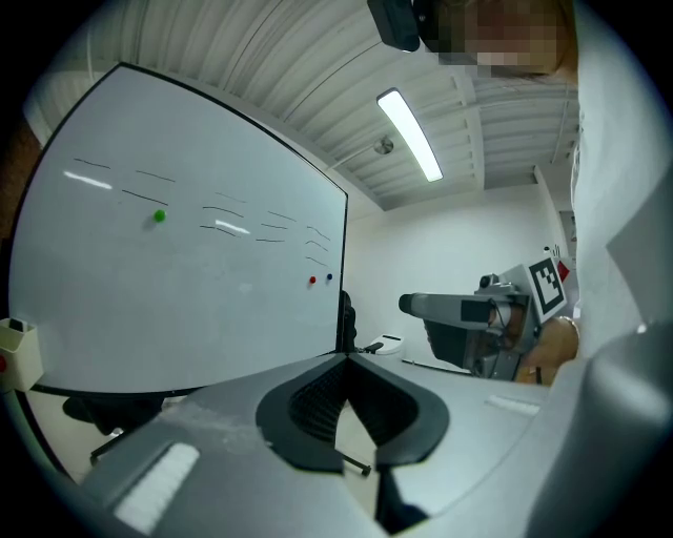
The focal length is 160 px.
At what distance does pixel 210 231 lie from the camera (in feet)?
1.118

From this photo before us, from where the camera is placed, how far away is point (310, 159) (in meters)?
1.567

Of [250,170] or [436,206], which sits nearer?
[250,170]

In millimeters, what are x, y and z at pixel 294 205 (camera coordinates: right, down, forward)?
(-169, -250, 571)

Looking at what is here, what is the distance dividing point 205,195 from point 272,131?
1431 mm

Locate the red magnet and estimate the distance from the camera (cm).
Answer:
(312,281), 63.3 cm

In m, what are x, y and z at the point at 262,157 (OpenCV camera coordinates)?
(-0.266, -0.396, 0.452)

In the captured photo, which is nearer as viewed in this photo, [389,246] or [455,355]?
[455,355]

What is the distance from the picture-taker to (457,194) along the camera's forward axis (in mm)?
1953

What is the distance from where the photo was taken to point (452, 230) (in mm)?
1966

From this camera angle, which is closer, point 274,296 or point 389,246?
point 274,296

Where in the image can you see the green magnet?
(159, 216)

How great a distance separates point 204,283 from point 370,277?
2455mm

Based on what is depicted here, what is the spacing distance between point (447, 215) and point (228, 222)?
2622mm

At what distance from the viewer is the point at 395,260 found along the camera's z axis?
2.415 meters

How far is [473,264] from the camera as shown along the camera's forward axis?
1.757 m

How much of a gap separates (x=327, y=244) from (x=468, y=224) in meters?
2.256

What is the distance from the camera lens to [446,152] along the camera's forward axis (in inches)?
56.44

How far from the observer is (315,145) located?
1.536 meters
